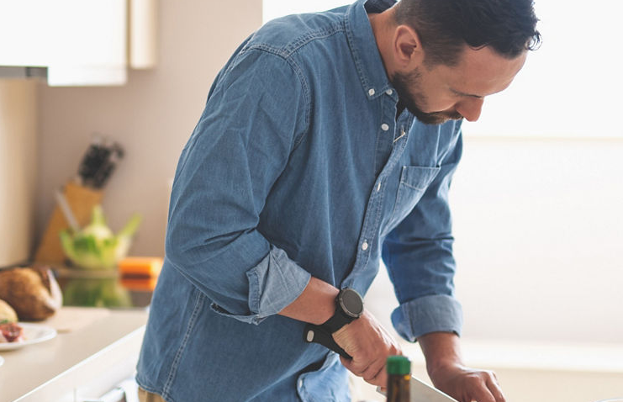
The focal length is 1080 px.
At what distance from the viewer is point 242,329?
1.80 metres

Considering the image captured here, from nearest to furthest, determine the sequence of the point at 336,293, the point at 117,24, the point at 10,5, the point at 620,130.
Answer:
the point at 336,293, the point at 10,5, the point at 117,24, the point at 620,130

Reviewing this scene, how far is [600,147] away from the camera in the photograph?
3923 millimetres

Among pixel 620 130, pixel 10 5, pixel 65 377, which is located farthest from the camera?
pixel 620 130

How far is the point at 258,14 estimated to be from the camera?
376 cm

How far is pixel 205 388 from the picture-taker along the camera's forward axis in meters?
1.81

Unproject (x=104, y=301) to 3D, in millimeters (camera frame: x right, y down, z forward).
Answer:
(-569, 276, 2943)

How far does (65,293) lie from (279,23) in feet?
5.20

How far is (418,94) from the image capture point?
1.77 m

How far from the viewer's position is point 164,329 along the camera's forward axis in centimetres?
186

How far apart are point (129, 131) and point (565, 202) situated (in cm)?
157

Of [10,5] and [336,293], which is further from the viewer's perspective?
[10,5]

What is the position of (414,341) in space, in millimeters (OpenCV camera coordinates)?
(198, 272, 2111)

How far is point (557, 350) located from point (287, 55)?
2.38m

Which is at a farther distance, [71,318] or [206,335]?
[71,318]

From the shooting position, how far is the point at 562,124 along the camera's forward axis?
4.01 meters

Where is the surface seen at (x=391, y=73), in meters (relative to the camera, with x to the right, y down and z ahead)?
(0.13, -0.21, 1.80)

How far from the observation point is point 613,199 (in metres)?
3.93

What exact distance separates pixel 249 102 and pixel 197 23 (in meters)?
2.21

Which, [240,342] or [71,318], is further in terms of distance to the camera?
[71,318]

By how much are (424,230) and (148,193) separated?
73.4 inches

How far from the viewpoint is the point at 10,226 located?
3540 millimetres

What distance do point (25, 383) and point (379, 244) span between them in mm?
714
